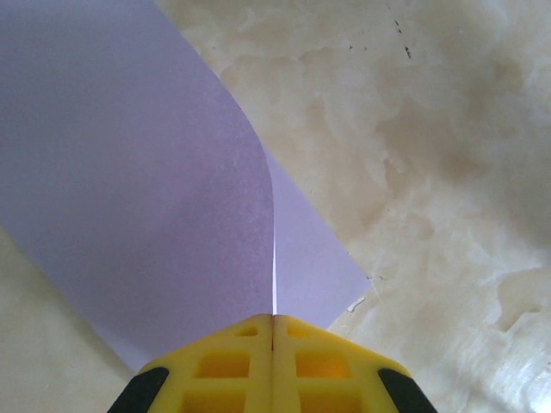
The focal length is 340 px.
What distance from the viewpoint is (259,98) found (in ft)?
0.497

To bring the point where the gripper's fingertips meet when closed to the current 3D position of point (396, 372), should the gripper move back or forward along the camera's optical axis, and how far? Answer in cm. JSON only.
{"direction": "back", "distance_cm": 3.1}

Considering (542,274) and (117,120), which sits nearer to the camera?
(117,120)

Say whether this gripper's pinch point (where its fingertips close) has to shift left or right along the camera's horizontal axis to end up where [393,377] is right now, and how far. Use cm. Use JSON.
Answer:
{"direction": "right", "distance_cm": 2.2}

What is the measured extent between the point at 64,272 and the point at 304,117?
0.388ft

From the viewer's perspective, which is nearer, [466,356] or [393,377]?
[393,377]

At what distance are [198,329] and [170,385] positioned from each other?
80 millimetres

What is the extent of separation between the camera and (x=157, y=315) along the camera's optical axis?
0.133 metres

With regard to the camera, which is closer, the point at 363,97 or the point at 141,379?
the point at 141,379

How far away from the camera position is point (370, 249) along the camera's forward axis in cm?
16.1

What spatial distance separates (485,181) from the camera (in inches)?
7.22

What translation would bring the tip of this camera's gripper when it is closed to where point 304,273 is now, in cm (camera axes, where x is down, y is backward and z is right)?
(-0.6, -5.7, 1.5)

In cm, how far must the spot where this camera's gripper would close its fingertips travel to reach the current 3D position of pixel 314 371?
2.2

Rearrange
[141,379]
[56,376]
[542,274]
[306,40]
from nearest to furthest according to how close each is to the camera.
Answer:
1. [141,379]
2. [56,376]
3. [306,40]
4. [542,274]

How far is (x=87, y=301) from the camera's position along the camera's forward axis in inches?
4.99

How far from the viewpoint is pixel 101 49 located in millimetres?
135

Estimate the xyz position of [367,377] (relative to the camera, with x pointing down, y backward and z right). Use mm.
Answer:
(31, -61, 18)

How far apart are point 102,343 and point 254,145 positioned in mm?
99

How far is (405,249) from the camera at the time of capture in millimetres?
166

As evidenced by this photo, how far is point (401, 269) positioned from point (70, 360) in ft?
0.480

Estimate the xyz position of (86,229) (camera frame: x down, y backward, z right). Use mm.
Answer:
(8, -129, -70)

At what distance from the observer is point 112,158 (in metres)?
0.133

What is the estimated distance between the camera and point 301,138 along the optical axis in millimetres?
156

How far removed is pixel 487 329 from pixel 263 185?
5.55 inches

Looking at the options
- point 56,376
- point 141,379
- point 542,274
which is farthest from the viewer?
point 542,274

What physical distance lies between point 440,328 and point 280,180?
0.110 m

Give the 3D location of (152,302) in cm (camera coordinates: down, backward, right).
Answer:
(3.7, -13.3, -4.6)
